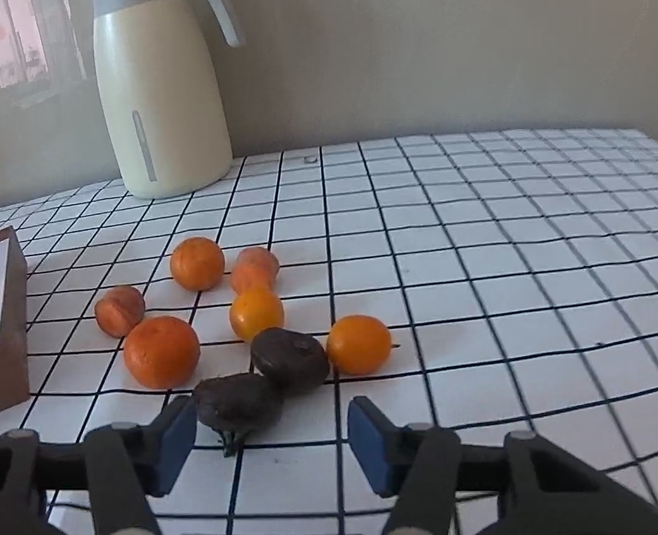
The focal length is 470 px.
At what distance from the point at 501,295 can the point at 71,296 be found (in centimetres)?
32.1

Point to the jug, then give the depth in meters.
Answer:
(158, 87), 0.425 meters

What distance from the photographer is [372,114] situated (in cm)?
56.5

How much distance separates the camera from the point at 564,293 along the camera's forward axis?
28.2 centimetres

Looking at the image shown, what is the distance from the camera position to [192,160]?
0.47 metres

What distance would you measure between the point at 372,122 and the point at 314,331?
1.215 feet

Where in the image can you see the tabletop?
[538, 277]

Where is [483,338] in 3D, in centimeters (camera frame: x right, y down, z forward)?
(8.9, 3.9, 25.8)

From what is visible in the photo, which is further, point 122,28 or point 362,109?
point 362,109

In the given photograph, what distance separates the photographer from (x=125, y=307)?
11.10 inches

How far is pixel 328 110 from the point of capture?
0.56 metres

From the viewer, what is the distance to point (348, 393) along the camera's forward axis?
0.23 metres

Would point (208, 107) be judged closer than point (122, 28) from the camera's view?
No

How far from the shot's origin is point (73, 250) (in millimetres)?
410

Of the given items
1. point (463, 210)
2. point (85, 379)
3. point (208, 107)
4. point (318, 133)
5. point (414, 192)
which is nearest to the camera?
point (85, 379)

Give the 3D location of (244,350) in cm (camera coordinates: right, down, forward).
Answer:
(-4.9, 4.8, 27.0)

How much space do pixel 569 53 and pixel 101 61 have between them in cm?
56.7

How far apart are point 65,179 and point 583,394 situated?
0.65 m

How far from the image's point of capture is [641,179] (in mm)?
417
